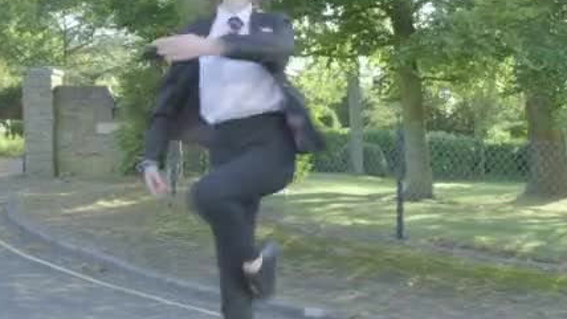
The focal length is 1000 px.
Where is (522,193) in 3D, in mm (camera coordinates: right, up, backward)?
(5694, -820, -23635)

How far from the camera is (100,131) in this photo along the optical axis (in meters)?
23.0

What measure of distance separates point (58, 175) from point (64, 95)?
1.82m

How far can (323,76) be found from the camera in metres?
26.1

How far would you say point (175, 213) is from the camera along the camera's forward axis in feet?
50.2

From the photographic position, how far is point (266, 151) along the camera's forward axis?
3.82 m

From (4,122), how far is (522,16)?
34.8 m

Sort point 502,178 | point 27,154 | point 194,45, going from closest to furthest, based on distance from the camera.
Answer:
point 194,45, point 27,154, point 502,178

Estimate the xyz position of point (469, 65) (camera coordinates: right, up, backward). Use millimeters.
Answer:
(1930, 976, -10324)

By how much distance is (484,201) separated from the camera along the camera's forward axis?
22.8 metres

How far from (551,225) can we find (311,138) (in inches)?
517

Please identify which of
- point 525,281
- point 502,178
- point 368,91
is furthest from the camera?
point 368,91

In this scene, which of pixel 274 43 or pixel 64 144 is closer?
pixel 274 43

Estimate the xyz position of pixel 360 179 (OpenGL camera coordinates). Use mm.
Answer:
(2396, -614, -30892)

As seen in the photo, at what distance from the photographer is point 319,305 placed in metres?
8.46

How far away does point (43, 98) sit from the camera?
898 inches

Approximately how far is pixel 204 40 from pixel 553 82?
635 cm

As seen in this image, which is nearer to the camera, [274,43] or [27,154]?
[274,43]

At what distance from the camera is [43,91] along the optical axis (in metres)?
22.8

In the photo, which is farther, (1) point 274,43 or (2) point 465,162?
(2) point 465,162

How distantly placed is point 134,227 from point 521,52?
21.8 ft

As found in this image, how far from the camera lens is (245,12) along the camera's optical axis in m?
3.87

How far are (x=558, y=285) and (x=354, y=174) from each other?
84.3 ft
